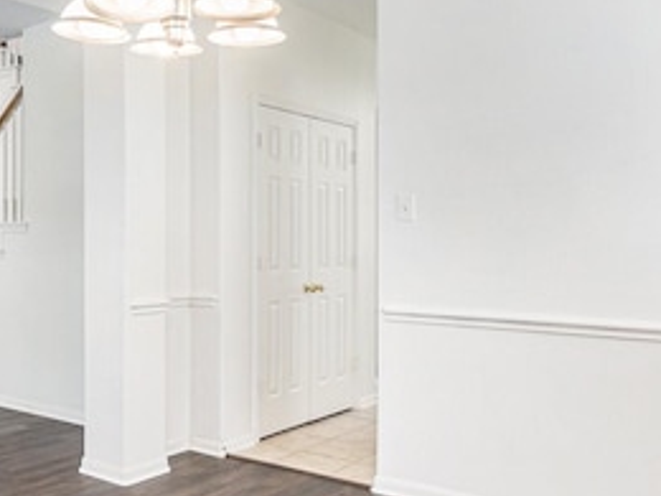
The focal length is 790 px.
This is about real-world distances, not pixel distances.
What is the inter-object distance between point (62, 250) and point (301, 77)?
1.89 metres

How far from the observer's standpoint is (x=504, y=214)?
362 centimetres

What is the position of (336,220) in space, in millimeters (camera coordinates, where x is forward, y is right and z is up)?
(5528, 10, 186)

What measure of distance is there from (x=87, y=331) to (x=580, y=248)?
229 cm

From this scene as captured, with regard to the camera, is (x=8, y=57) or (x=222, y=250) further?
(x=8, y=57)

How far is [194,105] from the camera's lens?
441 centimetres

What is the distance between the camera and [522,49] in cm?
359

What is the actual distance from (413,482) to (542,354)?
2.76 ft

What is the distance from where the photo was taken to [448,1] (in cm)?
374

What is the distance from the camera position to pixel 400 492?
3819 mm

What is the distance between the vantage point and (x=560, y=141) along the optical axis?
3.52 metres

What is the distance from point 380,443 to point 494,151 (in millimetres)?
1433

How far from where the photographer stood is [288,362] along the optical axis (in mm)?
5004

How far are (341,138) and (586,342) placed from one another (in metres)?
2.56

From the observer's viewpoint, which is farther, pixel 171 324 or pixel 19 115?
pixel 19 115

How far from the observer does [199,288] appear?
4408 mm

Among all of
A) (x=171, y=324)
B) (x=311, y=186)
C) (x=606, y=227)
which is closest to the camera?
(x=606, y=227)

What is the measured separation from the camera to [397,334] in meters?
3.85

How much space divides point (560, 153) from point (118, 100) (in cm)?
198

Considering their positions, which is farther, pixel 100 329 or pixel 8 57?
pixel 8 57

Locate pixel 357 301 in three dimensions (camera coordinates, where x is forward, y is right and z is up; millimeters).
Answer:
(5800, 153, -384)

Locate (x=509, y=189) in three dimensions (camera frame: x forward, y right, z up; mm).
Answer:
(3610, 723, 244)

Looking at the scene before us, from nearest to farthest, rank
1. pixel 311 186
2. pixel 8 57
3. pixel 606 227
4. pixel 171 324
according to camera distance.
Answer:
1. pixel 606 227
2. pixel 171 324
3. pixel 311 186
4. pixel 8 57
